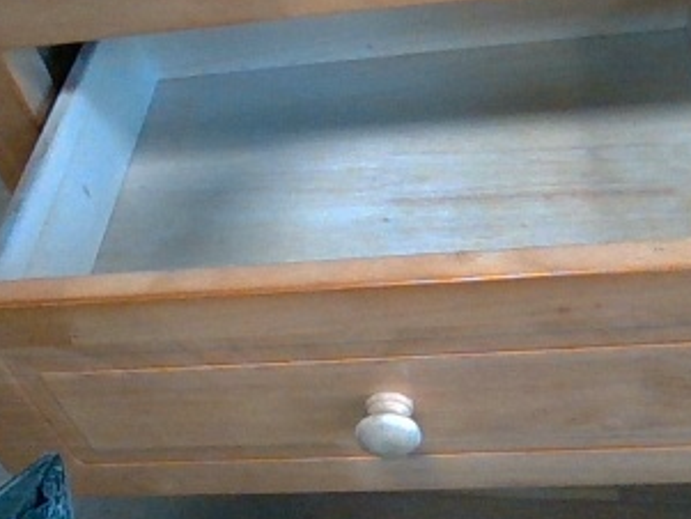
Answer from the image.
* **breadth of the knob:** 2.1 cm
* **Euclidean the drawer at (251, 290)–the knob at (389, 432):** 7.7 cm
